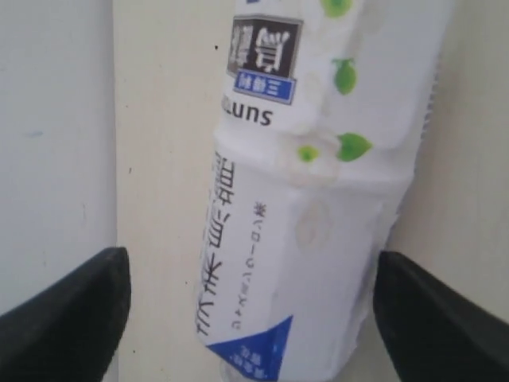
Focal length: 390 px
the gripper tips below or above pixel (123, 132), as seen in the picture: below
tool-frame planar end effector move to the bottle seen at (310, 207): 1 centimeter right, 3 centimeters up
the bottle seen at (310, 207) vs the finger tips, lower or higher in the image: higher
